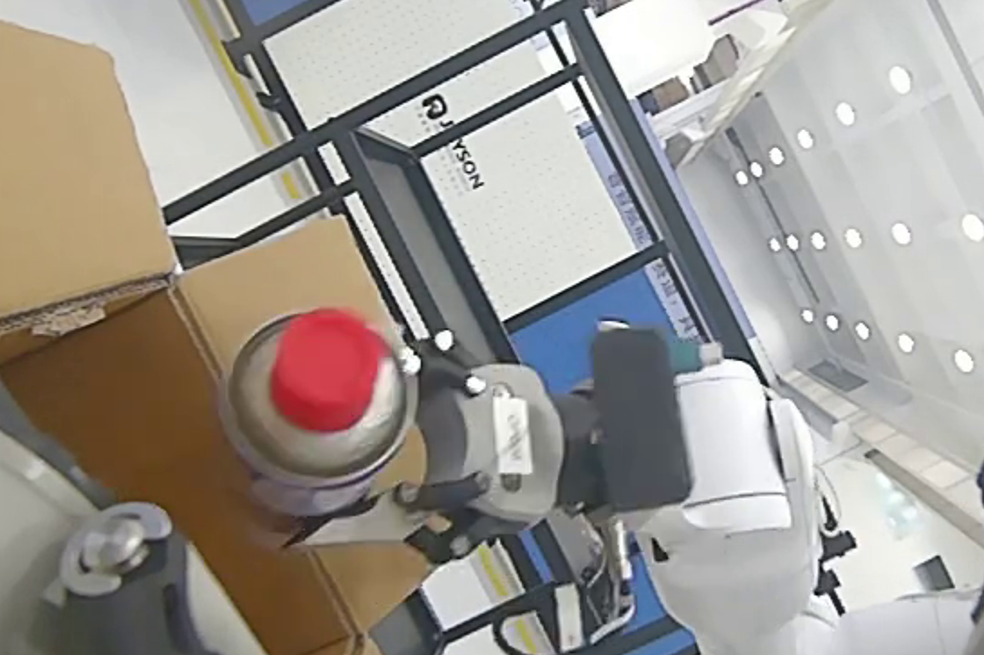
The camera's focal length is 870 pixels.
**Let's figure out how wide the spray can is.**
5.9 centimeters

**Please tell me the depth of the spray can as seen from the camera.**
27.1 centimeters

